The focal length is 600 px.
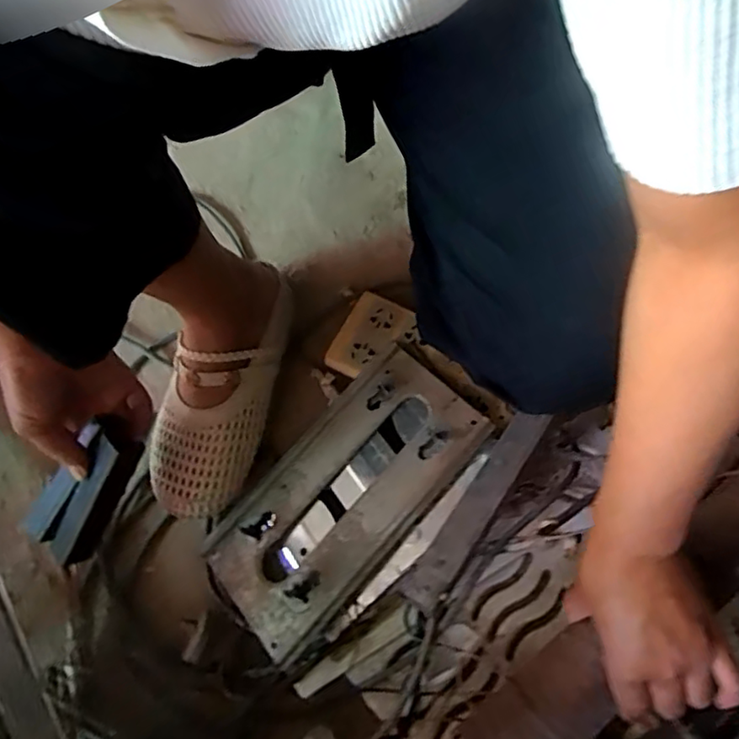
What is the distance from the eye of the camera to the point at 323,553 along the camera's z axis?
20.92 inches

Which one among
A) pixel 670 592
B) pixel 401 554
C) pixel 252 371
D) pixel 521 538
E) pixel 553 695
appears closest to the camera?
pixel 670 592

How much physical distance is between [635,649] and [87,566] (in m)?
0.460

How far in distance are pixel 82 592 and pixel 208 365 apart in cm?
22.4

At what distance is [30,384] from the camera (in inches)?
17.72

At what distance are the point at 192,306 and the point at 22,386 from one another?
0.141 meters

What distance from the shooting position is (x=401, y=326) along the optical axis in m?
0.595

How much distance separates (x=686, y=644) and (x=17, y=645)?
51.3cm

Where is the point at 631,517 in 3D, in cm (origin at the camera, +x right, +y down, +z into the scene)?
(15.5, 8.6, 35.3)

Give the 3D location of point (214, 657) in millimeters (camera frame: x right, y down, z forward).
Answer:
(-124, 232, 532)

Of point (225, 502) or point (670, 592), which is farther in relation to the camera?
point (225, 502)

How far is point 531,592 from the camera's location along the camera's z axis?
0.537 meters

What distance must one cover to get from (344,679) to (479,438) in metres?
0.225

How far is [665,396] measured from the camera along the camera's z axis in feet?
0.994

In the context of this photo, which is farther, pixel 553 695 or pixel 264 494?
pixel 264 494

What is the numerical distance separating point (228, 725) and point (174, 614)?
10.2 cm

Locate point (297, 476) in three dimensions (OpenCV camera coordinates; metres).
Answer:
(-0.064, 0.095, 0.569)

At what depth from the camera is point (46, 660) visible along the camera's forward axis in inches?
21.54

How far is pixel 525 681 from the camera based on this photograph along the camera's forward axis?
17.52 inches

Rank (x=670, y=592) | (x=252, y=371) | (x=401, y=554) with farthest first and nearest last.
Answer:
(x=252, y=371) → (x=401, y=554) → (x=670, y=592)

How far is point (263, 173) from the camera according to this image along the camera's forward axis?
0.718 m

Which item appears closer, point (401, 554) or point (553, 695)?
point (553, 695)

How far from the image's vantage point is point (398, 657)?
1.730ft
